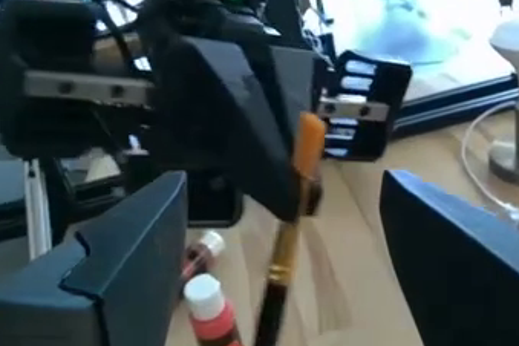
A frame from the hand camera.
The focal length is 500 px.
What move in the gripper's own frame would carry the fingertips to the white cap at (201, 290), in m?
left by 0.046 metres, then down by 0.201 metres, then forward by 0.205 metres
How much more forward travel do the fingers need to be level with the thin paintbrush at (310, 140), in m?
roughly 0.049 metres
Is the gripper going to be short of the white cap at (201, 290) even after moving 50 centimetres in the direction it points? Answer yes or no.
no
